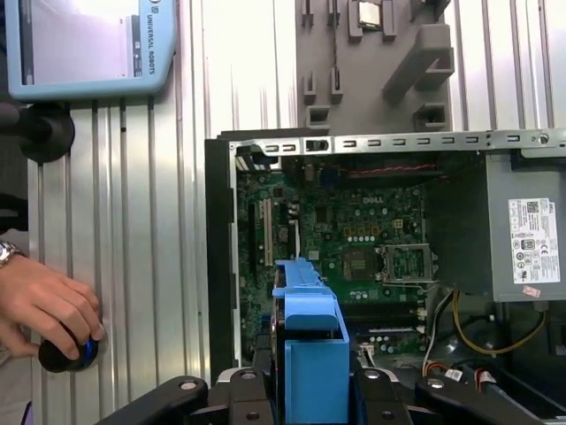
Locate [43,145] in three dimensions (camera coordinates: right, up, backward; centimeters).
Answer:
(-32.9, 9.8, -48.2)

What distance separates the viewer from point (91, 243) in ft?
1.591

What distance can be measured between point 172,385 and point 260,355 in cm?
3.8

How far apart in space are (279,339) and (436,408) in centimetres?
5.3

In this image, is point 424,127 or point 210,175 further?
point 424,127

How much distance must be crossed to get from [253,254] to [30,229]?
318mm

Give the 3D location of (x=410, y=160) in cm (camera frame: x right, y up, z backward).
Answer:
(12.0, 5.1, -32.2)

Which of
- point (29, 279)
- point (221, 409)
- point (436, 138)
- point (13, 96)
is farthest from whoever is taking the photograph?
point (13, 96)

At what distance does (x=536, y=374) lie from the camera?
0.398 metres

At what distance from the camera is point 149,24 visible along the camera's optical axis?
0.460m

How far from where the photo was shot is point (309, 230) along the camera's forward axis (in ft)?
1.512

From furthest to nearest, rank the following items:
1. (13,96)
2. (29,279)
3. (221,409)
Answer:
(13,96), (29,279), (221,409)

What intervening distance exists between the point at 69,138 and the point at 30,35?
0.142 meters

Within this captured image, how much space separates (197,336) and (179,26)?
43.7cm

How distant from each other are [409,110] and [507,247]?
23.9 centimetres

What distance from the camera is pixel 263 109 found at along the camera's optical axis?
0.491m

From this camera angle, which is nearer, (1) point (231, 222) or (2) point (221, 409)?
(2) point (221, 409)

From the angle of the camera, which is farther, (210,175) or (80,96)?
(80,96)

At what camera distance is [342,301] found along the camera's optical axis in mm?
456

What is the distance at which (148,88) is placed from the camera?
459 mm

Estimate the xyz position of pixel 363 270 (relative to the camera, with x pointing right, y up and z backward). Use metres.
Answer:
(0.108, -0.070, -0.456)

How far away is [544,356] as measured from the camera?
382 mm

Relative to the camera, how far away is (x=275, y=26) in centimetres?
49.6
